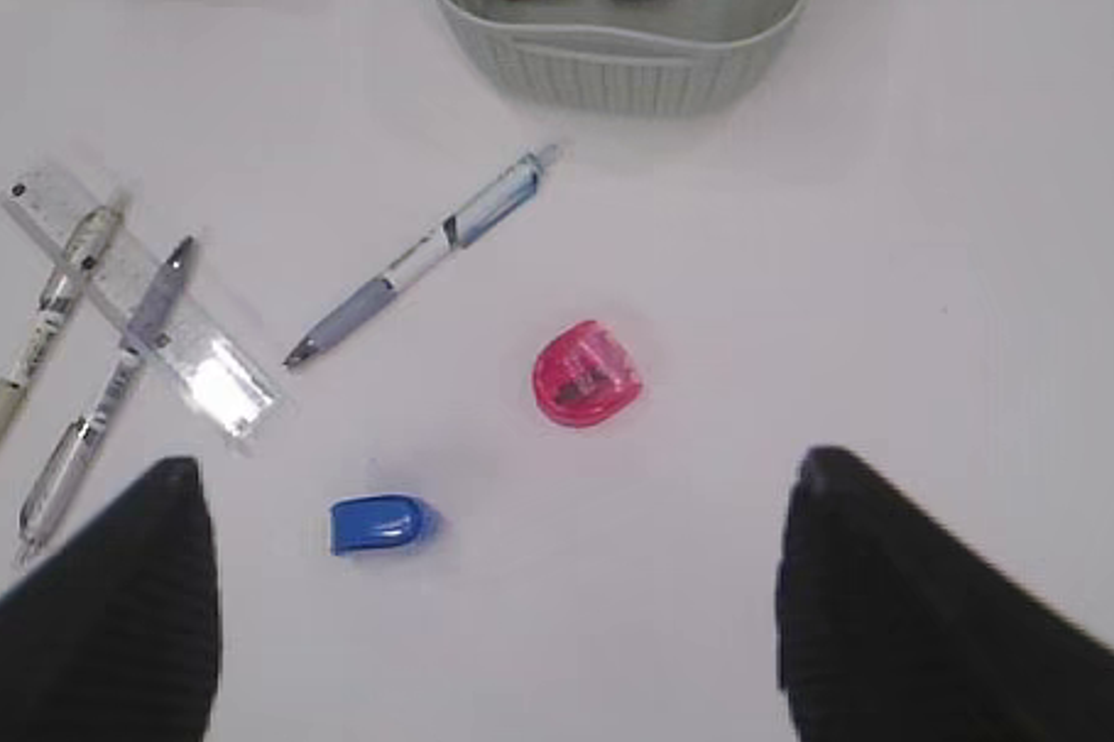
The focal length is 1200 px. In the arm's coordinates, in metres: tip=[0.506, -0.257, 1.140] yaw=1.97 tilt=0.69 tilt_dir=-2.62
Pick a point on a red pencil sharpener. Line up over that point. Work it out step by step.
Red pencil sharpener: pixel (586, 378)
Going straight down, the gripper lands at: (570, 529)
Offset right in the picture ≈ 0.008 m
Offset up in the picture ≈ 0.058 m
Picture right, in the arm's axes = (cos(yaw), sin(yaw)) = (cos(1.97), sin(1.97)) = (-0.389, 0.921)
Picture up, in the arm's axes = (-sin(yaw), cos(yaw)) = (-0.921, -0.389)
Move = offset right * picture right + offset up * picture up = 0.008 * (-0.389, 0.921) + 0.058 * (-0.921, -0.389) = (-0.057, -0.015) m
Target = tip + move = (0.506, -0.257) + (-0.057, -0.015) = (0.449, -0.272) m
Distance to move = sqrt((-0.057)^2 + (-0.015)^2) = 0.059 m
Already lined up (within 0.02 m)? 0.059 >= 0.02, so no
